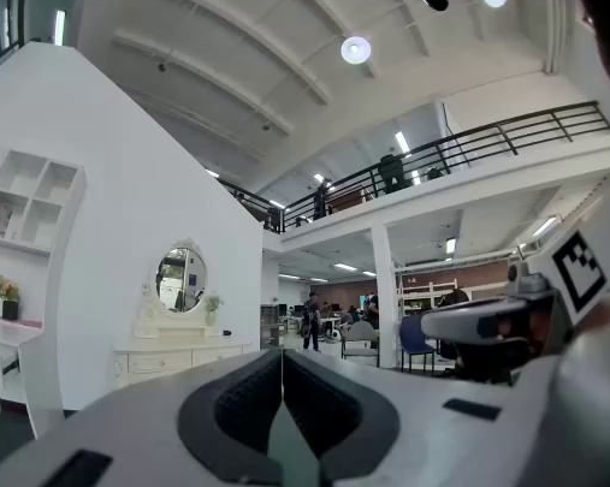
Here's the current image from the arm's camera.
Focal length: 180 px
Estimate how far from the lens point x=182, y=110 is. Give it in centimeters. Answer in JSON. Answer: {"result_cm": 380.7}
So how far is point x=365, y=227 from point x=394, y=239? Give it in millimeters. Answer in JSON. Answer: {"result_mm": 970}
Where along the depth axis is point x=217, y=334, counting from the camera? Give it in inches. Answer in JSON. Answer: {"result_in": 51.9}
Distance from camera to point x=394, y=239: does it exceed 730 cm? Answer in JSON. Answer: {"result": false}
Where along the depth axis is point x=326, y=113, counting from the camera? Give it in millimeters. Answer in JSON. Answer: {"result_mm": 4719}
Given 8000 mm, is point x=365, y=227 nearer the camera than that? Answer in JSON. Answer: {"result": true}
